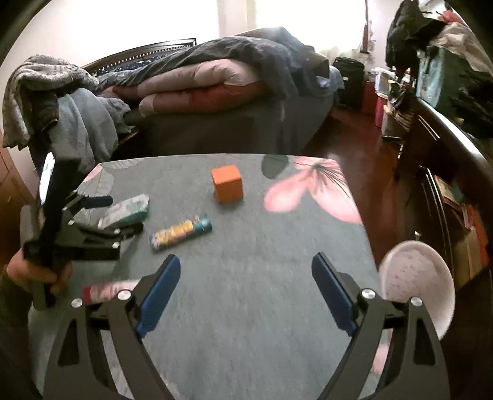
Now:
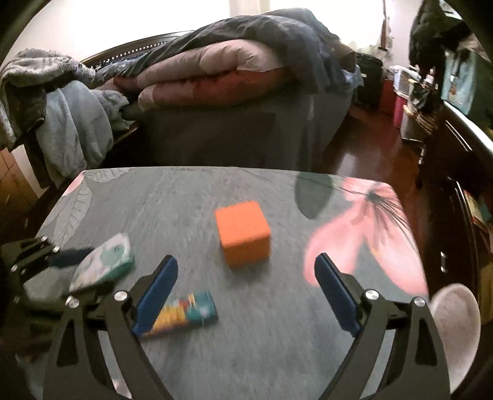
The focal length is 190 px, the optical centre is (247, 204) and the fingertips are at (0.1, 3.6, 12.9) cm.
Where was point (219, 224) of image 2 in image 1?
[213, 174]
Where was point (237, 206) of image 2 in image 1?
[223, 166]
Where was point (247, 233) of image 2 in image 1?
[229, 178]
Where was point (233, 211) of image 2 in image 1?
[221, 169]
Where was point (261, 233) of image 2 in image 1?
[237, 177]
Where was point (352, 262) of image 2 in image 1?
[296, 200]
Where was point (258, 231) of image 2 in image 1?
[235, 177]
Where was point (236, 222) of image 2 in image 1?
[223, 173]
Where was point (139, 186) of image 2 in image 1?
[154, 168]
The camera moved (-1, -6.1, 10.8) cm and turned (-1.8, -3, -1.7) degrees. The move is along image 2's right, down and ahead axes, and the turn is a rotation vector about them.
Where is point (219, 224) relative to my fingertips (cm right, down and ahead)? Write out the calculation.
In image 1: (213, 174)
Lens distortion: small
Corrected for the turn = (213, 174) rotated by (1.8, 3, 1.7) degrees = (224, 167)
Parallax in y = 167 - 224 = -57 px
Pixels from centre = 167 - 204 = -37 px
Depth = (focal length * move down - pixels from centre * move ahead) / parallax = (190 * (-6.1) - (-37) * 10.8) / (-57) = (-1159 - (-399.6)) / (-57) = -759.4 / (-57) = 13.3 cm
Right of the camera = (x - centre x) * depth / focal length = (219 - 247) * 13.3 / 190 = -2.0 cm
Down from the camera = (y - centre y) * depth / focal length = (224 - 204) * 13.3 / 190 = 1.4 cm
From the fingertips = (right, down, depth) - fingertips = (-2.0, 1.4, 13.3) - (0.1, 3.6, 12.9) = (-2.1, -2.2, 0.4) cm
Between the fingers? no
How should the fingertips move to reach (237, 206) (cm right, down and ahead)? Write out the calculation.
In image 1: (223, 166)
Lens distortion: small
Corrected for the turn = (223, 166) rotated by (1.8, 3, 1.7) degrees = (234, 159)
Parallax in y = 159 - 206 = -47 px
Pixels from centre = 159 - 204 = -45 px
Depth = (focal length * move down - pixels from centre * move ahead) / parallax = (190 * (-6.1) - (-45) * 10.8) / (-47) = (-1159 - (-486)) / (-47) = -673 / (-47) = 14.3 cm
Right of the camera = (x - centre x) * depth / focal length = (237 - 247) * 14.3 / 190 = -0.8 cm
Down from the camera = (y - centre y) * depth / focal length = (206 - 204) * 14.3 / 190 = 0.2 cm
From the fingertips = (right, down, depth) - fingertips = (-0.8, 0.2, 14.3) - (0.1, 3.6, 12.9) = (-0.9, -3.4, 1.4) cm
Between the fingers? no
